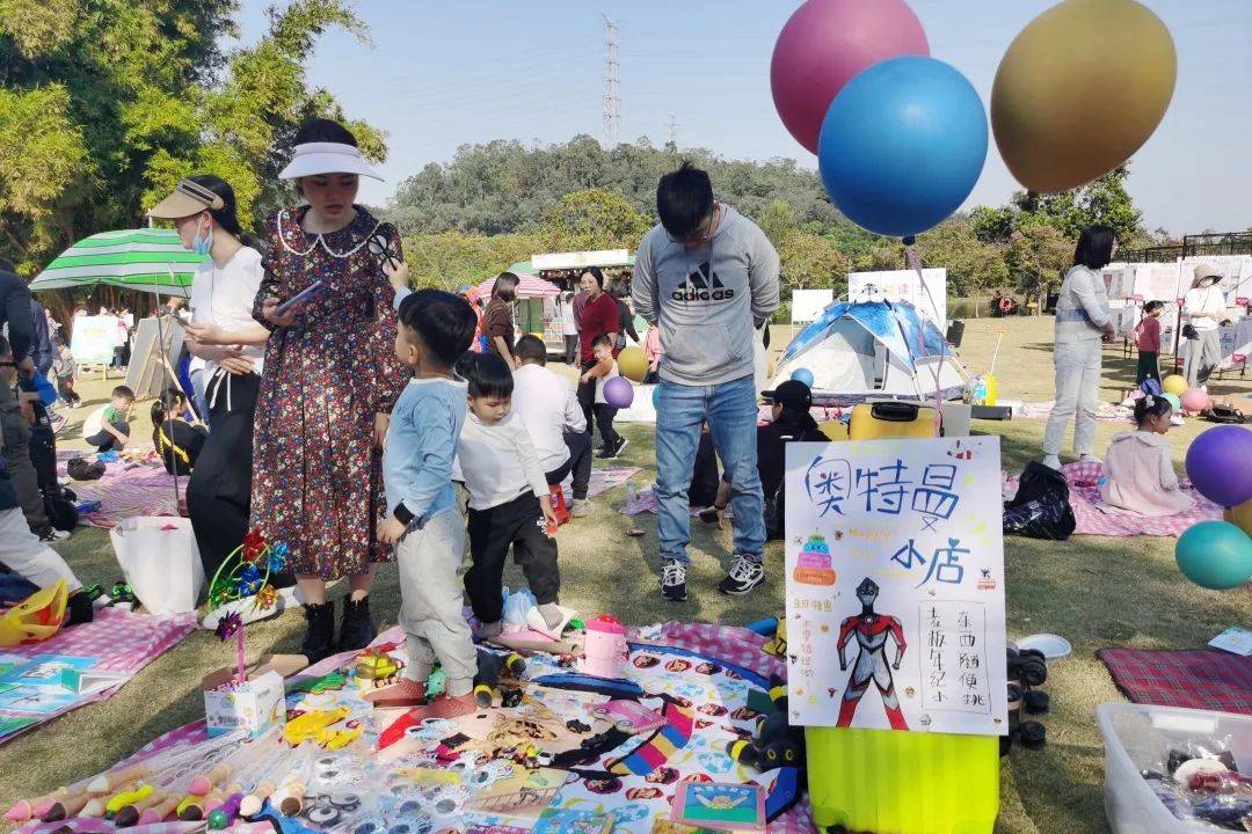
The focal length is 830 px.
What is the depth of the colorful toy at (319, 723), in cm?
307.2
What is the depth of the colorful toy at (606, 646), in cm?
344.3
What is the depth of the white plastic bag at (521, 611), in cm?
396.3
